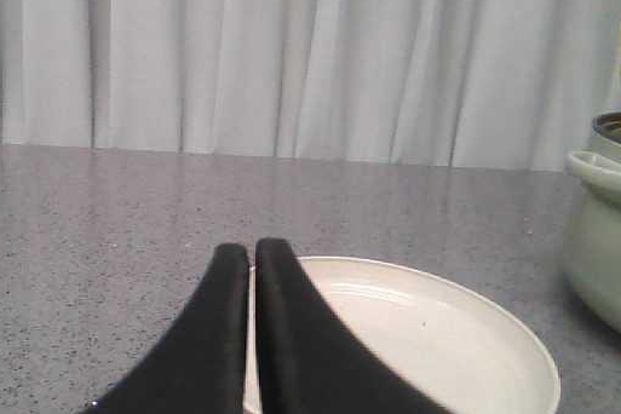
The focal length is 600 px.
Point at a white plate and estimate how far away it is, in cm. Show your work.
Position in the image: (444, 337)
Opposite edges: (322, 256), (555, 411)
Apparent span = sqrt((555 - 322)^2 + (411 - 256)^2) = 280 px
Actual span: about 17.8 cm
Depth = focal length * actual span / apparent span = 600 * 17.8 / 280 = 38.1 cm
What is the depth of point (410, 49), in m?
0.781
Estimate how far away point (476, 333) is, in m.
0.372
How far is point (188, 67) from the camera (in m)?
0.796
